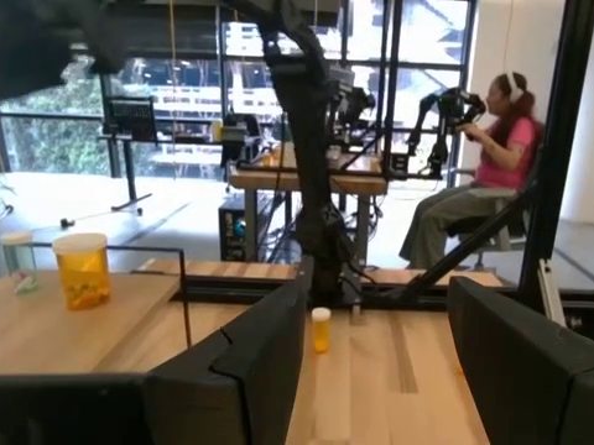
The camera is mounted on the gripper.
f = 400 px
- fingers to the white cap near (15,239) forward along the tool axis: 10.7 inches.
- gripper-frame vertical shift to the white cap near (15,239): Down by 3.6 inches.
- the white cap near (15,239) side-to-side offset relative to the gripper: Left by 13.2 inches.
